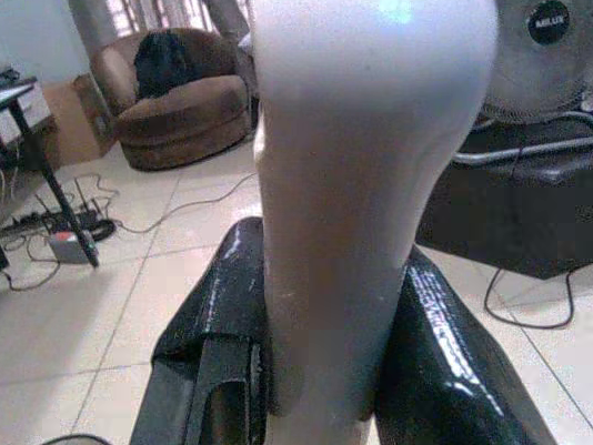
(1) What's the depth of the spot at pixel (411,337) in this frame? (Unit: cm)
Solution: Approximately 6.5 centimetres.
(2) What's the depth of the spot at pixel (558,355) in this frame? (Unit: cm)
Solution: Approximately 96.8 centimetres.
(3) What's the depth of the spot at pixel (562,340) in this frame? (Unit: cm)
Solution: Approximately 99.6 centimetres.
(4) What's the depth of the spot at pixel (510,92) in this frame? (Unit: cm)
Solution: Approximately 103.8 centimetres.
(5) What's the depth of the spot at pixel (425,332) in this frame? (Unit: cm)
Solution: Approximately 6.4 centimetres.
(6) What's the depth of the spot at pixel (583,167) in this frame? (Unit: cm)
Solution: Approximately 102.0 centimetres.
